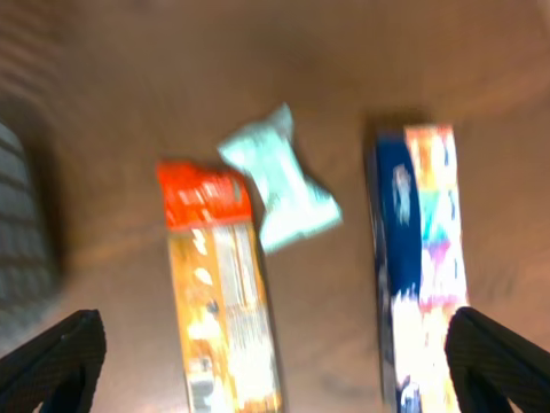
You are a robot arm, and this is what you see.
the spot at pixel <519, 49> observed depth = 42.9 centimetres
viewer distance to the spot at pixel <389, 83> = 41.8 centimetres
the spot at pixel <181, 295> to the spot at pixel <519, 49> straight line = 46.7 centimetres
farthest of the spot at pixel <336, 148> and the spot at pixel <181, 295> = the spot at pixel <336, 148>
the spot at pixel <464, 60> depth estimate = 42.5 centimetres
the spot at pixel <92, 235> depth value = 38.5 centimetres
